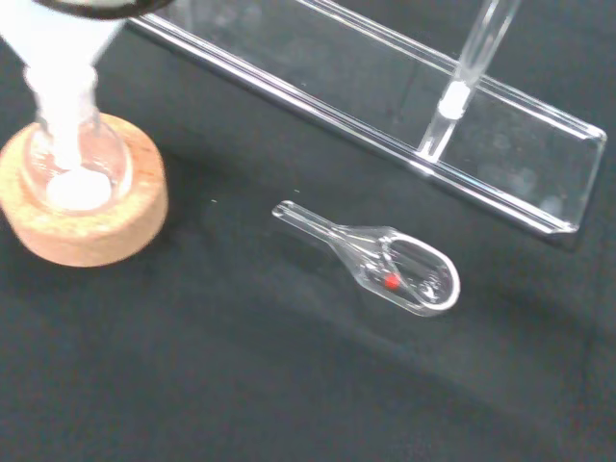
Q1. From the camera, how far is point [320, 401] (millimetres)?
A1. 284 mm

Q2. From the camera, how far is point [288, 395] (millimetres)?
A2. 283 mm

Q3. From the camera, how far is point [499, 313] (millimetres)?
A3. 325 mm

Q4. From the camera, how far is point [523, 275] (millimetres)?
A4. 341 mm

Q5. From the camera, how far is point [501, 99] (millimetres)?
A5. 415 mm

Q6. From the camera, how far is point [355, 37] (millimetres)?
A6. 426 mm

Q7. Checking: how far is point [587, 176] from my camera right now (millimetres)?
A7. 390 mm

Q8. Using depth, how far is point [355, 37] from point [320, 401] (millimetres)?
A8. 266 mm

